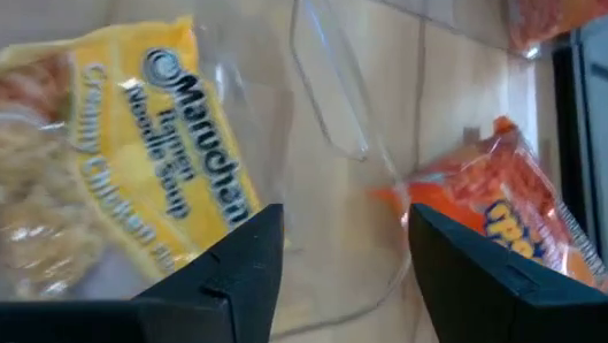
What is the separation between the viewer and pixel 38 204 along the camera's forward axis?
15.7cm

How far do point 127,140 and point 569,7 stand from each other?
0.334 m

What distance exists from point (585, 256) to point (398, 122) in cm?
15.0

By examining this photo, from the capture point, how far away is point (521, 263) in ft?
0.223

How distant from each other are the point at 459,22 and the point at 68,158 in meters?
0.294

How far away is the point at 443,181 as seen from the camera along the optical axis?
0.228m

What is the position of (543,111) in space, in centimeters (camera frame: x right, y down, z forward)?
(20.6, -5.2, 31.0)

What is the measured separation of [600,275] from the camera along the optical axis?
23.9 cm

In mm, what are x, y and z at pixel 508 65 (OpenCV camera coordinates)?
(176, -91, 309)

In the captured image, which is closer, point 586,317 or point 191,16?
point 586,317

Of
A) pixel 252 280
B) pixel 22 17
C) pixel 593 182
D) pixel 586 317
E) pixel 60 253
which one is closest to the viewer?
pixel 586 317

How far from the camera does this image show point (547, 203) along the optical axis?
0.776 feet

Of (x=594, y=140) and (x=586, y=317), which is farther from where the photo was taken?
(x=594, y=140)

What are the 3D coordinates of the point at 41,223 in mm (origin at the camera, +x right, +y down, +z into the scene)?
(-106, 21, 155)

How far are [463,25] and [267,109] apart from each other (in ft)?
0.621

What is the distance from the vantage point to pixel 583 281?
0.233m

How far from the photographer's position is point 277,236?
0.300ft

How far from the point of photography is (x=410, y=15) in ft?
0.947

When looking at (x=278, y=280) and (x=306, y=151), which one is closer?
(x=278, y=280)

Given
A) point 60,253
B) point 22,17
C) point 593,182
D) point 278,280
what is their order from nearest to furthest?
point 278,280 → point 60,253 → point 22,17 → point 593,182

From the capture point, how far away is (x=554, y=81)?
32.2 cm

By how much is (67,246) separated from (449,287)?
148mm
